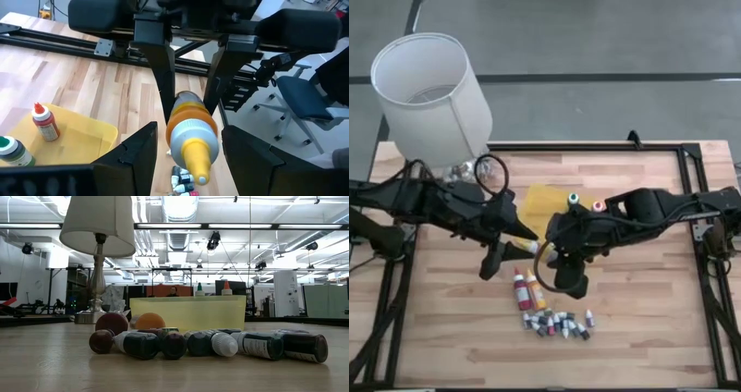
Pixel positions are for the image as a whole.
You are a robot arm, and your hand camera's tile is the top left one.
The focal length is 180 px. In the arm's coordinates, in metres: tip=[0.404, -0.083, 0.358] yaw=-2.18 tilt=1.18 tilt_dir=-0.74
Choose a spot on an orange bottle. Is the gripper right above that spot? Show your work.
Orange bottle: at (190, 133)
Where the gripper would land: (192, 130)
Offset right in the image ≈ -0.005 m
Offset up in the image ≈ -0.010 m
Image right, in the arm's axes = (cos(yaw), sin(yaw)) = (cos(-2.18), sin(-2.18)) = (-0.572, -0.820)
Image up, in the arm's axes = (-sin(yaw), cos(yaw)) = (0.820, -0.572)
Move = offset right × image right + offset up × image up = -0.005 × (-0.572, -0.820) + (-0.010) × (0.820, -0.572) = (-0.005, 0.010) m
Goal = tip + move = (0.404, -0.083) + (-0.005, 0.010) = (0.399, -0.073) m
Length of the move = √((-0.005)² + 0.010²) = 0.011 m
Lined up (within 0.02 m)? 0.011 < 0.02, so yes
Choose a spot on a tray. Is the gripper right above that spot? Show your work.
Tray: at (82, 136)
Where the gripper would land: (192, 130)
Offset right in the image ≈ -0.155 m
Offset up in the image ≈ 0.185 m, ignoring height (the point only appears below the landing spot because of the viewpoint)
Image right, in the arm's axes = (cos(yaw), sin(yaw)) = (cos(-2.18), sin(-2.18)) = (-0.572, -0.820)
Image up, in the arm's axes = (-sin(yaw), cos(yaw)) = (0.820, -0.572)
Move = offset right × image right + offset up × image up = -0.155 × (-0.572, -0.820) + 0.185 × (0.820, -0.572) = (0.240, 0.021) m
Goal = tip + move = (0.404, -0.083) + (0.240, 0.021) = (0.644, -0.062) m
Length of the move = √(0.240² + 0.021²) = 0.241 m
Lined up (within 0.02 m)? 0.241 ≥ 0.02, so no
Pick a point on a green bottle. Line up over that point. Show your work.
Green bottle: at (14, 152)
Where the gripper would land: (192, 130)
Offset right in the image ≈ -0.225 m
Offset up in the image ≈ 0.089 m, ignoring height (the point only appears below the landing spot because of the viewpoint)
Image right, in the arm's axes = (cos(yaw), sin(yaw)) = (cos(-2.18), sin(-2.18)) = (-0.572, -0.820)
Image up, in the arm's axes = (-sin(yaw), cos(yaw)) = (0.820, -0.572)
Move = offset right × image right + offset up × image up = -0.225 × (-0.572, -0.820) + 0.089 × (0.820, -0.572) = (0.202, 0.134) m
Goal = tip + move = (0.404, -0.083) + (0.202, 0.134) = (0.606, 0.051) m
Length of the move = √(0.202² + 0.134²) = 0.242 m
Already lined up (within 0.02 m)? 0.242 ≥ 0.02, so no
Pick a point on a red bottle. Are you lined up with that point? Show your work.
Red bottle: at (44, 122)
Where the gripper would land: (192, 130)
Offset right in the image ≈ -0.210 m
Offset up in the image ≈ 0.156 m
Image right, in the arm's axes = (cos(yaw), sin(yaw)) = (cos(-2.18), sin(-2.18)) = (-0.572, -0.820)
Image up, in the arm's axes = (-sin(yaw), cos(yaw)) = (0.820, -0.572)
Move = offset right × image right + offset up × image up = -0.210 × (-0.572, -0.820) + 0.156 × (0.820, -0.572) = (0.248, 0.083) m
Goal = tip + move = (0.404, -0.083) + (0.248, 0.083) = (0.652, 0.000) m
Length of the move = √(0.248² + 0.083²) = 0.262 m
Lined up (within 0.02 m)? 0.262 ≥ 0.02, so no
